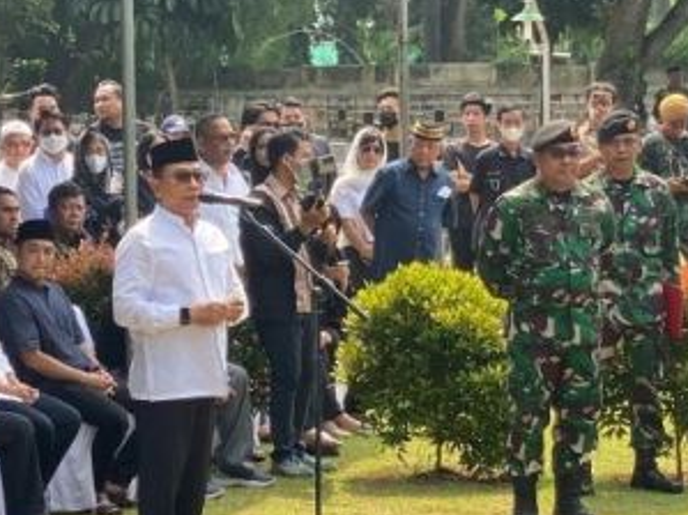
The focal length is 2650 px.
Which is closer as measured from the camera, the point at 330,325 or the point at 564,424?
the point at 564,424

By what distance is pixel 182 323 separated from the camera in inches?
390

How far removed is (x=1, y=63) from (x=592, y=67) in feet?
30.0

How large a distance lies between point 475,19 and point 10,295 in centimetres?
4362

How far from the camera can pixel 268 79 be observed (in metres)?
45.5

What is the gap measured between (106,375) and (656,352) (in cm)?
268

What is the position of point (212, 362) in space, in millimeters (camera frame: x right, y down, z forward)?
(-498, 397, 10053)

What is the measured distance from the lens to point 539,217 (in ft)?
38.1

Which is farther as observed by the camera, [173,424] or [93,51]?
[93,51]

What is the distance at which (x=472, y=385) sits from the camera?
13.4 meters

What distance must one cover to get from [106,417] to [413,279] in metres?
1.96

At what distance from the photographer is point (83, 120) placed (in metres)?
37.3

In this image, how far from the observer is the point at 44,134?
16132 millimetres

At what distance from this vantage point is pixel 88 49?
130 ft

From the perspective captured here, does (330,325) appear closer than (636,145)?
No

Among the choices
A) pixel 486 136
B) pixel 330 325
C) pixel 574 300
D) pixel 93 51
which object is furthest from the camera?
pixel 93 51

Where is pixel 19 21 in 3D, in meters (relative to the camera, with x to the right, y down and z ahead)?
(-4.95, -3.60, 40.36)

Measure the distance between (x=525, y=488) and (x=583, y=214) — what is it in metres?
1.26

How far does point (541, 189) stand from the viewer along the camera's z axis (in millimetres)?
11657

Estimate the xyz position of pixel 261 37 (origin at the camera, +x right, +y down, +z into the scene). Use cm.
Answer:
(-162, -430, 5185)

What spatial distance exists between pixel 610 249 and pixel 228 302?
303 centimetres

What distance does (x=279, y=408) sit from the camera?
45.5 feet

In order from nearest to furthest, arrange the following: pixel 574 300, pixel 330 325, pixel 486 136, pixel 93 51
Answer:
pixel 574 300 < pixel 330 325 < pixel 486 136 < pixel 93 51
